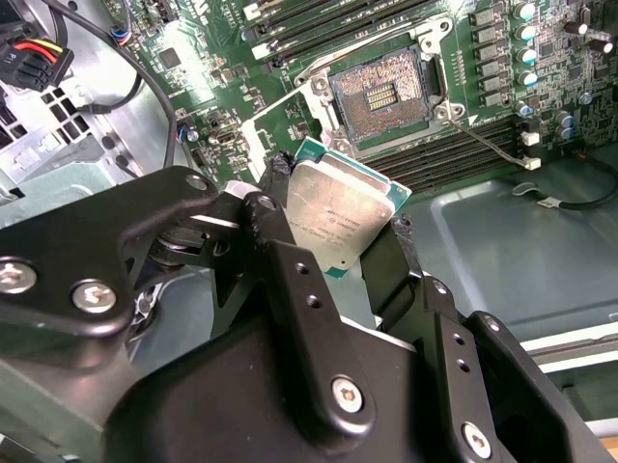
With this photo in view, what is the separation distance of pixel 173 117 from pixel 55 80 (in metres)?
0.068

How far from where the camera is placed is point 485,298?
21.9cm

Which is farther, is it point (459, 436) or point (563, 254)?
point (563, 254)

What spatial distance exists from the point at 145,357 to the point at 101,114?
0.182 metres

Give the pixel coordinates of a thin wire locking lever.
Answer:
[483, 140]

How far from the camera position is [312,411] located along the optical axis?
0.060m

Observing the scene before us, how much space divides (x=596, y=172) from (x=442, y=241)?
11.4 centimetres

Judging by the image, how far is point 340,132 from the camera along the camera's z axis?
26.9 centimetres

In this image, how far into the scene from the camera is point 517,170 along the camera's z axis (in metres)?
0.286

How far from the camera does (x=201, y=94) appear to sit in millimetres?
260

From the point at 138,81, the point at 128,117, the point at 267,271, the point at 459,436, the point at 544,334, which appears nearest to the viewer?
the point at 459,436

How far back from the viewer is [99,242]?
7.3 cm

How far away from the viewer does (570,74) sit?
0.809 feet

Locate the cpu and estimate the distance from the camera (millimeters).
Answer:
(338, 214), 144 millimeters

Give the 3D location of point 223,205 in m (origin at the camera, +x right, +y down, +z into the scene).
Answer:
(-0.026, -0.007, 0.117)

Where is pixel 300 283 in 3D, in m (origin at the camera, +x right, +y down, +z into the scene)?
(-0.002, 0.012, 0.085)

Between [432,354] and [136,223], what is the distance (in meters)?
0.073

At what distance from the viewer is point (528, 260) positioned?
0.750ft

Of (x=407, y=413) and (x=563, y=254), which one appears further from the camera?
(x=563, y=254)
